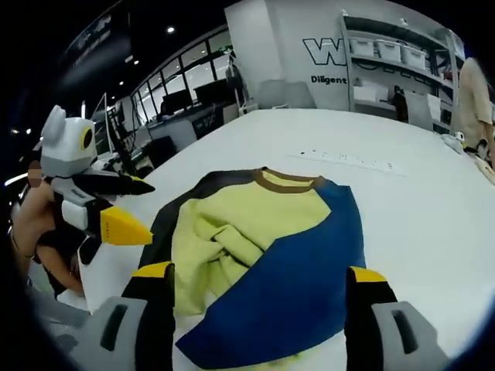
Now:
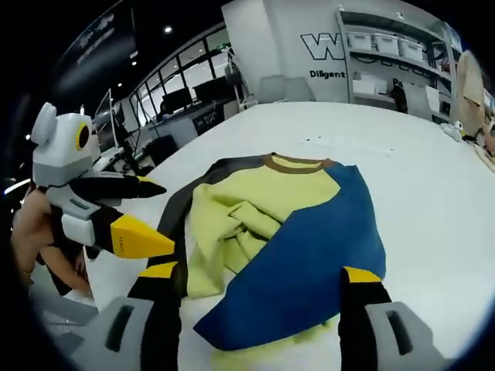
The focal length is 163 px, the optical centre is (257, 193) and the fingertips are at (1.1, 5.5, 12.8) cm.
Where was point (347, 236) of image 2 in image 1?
[334, 264]
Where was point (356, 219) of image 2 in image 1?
[344, 248]
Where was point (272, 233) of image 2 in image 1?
[254, 260]
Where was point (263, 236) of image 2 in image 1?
[244, 263]
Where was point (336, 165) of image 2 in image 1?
[329, 184]
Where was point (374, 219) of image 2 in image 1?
[363, 249]
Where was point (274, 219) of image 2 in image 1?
[257, 246]
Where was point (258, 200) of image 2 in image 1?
[243, 223]
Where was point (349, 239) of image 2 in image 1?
[336, 267]
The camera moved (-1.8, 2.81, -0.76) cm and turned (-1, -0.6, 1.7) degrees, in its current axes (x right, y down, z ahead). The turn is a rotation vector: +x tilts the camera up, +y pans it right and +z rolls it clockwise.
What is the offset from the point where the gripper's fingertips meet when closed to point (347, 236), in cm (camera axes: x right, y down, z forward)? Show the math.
In image 1: (334, 264)
Lens distortion: too large to triangulate
Depth ≈ 14.7 cm
Right of the camera ≈ 9.4 cm
Down from the camera ≈ 4.4 cm
Offset = (right, down, depth) − fingertips = (9.4, 4.4, 14.7) − (1.1, 5.5, 12.8) = (8.3, -1.1, 1.9) cm
Between the fingers? no
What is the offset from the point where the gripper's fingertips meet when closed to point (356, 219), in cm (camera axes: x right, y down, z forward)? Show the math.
In image 1: (344, 248)
Lens distortion: too large to triangulate
Depth ≈ 16.3 cm
Right of the camera ≈ 11.6 cm
Down from the camera ≈ 3.1 cm
Offset = (right, down, depth) − fingertips = (11.6, 3.1, 16.3) − (1.1, 5.5, 12.8) = (10.5, -2.4, 3.5) cm
Between the fingers? no
